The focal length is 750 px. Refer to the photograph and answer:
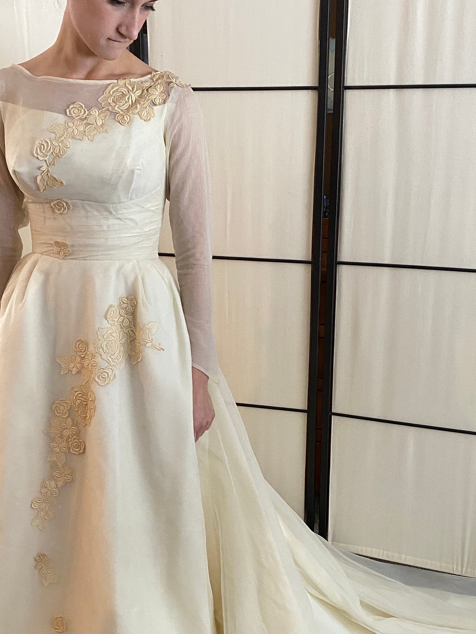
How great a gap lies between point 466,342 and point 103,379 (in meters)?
0.99

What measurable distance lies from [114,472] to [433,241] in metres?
1.00

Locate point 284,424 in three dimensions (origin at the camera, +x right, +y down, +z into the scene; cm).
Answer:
(13, 30, 207)

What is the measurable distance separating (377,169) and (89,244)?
83 centimetres

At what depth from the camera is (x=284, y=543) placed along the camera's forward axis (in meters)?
1.53

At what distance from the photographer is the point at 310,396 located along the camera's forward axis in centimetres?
202

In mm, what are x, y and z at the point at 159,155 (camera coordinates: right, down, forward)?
(-137, -280, 1335)

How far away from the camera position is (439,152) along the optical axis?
1817 millimetres

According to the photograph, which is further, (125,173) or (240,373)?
(240,373)

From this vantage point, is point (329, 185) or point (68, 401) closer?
point (68, 401)

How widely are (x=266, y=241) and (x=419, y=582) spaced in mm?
981

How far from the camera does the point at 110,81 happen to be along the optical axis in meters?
1.34

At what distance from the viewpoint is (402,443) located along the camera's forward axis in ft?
6.53

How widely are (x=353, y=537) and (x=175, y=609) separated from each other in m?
0.83

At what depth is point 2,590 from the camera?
1.40 m

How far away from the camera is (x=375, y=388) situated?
6.51ft

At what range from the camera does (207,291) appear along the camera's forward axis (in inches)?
55.6

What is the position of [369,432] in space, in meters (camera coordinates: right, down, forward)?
(0.36, 0.31, 2.02)

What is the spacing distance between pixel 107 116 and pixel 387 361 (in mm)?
1006

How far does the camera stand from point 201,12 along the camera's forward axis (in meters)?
1.90
